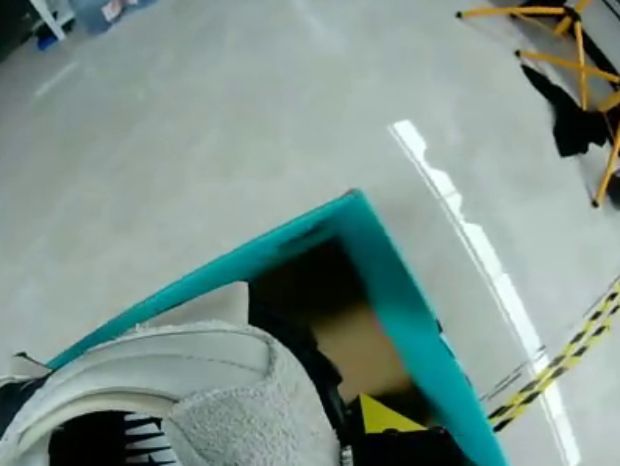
what is distance of the spot at <99, 80> to the camera
=> 1.38 m
How far is the spot at <96, 207> from me, looking through this camera?
=> 1.20 m
From the camera, how far is the spot at <141, 269>?
=> 1.14 m
